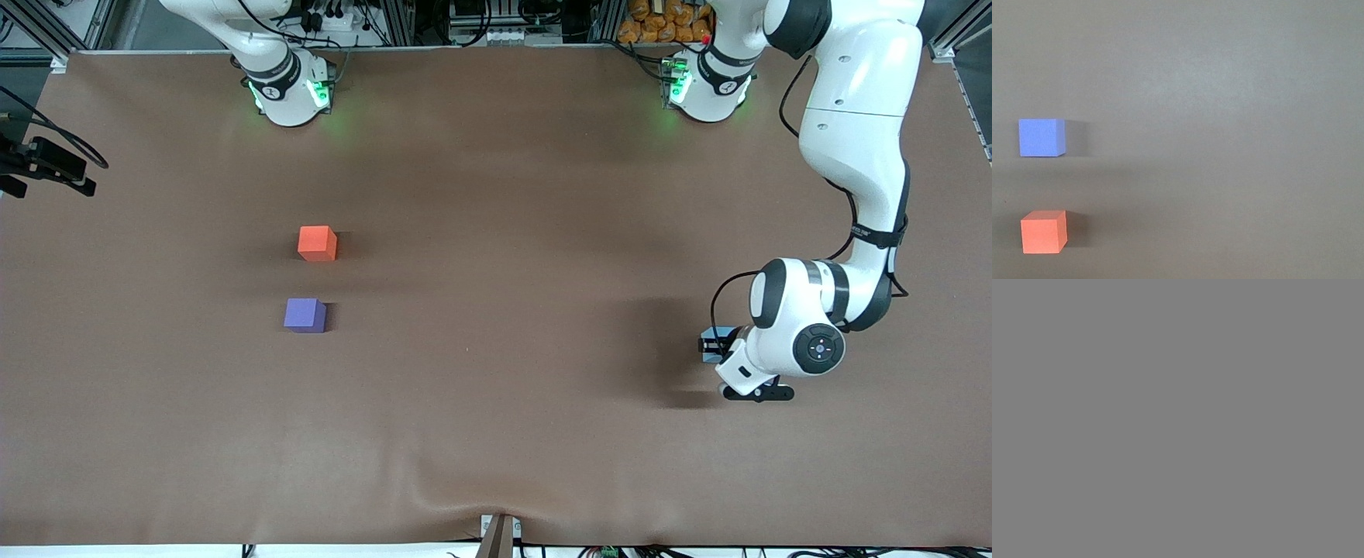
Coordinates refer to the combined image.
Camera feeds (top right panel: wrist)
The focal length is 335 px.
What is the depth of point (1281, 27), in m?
0.560
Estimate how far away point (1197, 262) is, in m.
0.635
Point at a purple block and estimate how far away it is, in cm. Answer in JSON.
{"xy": [1041, 136], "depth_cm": 53.4}
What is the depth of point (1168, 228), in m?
0.624
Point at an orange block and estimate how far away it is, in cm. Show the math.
Position in the image: (1043, 231)
Edges: (1021, 232), (1067, 232)
Size in pixels = 1067 - 1021 = 46 px
Physical size ~ 8.0 cm
Distance from the camera = focal length * physical size / size in pixels = 335 * 8.0 / 46 = 58.3 cm
